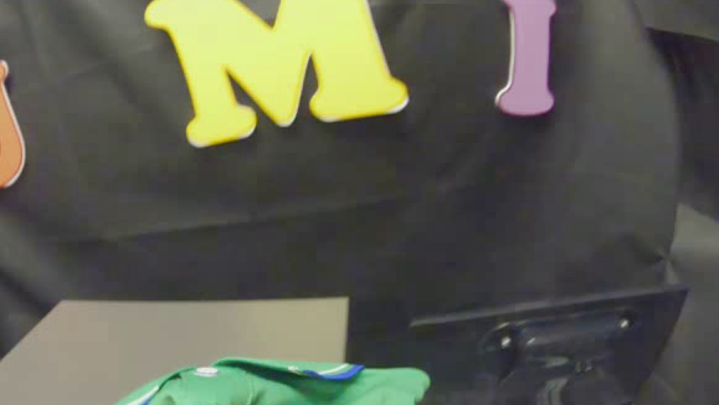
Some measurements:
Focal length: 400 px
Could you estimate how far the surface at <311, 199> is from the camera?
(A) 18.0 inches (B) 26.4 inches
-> B
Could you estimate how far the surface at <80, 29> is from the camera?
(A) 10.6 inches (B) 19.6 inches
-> B
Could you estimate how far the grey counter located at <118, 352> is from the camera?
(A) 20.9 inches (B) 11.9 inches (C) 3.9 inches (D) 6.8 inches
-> B
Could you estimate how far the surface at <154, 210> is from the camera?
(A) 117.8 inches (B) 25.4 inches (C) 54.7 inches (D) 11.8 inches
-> B
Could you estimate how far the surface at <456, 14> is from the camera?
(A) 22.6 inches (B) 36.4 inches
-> A
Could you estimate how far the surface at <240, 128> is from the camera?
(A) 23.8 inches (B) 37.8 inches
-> A
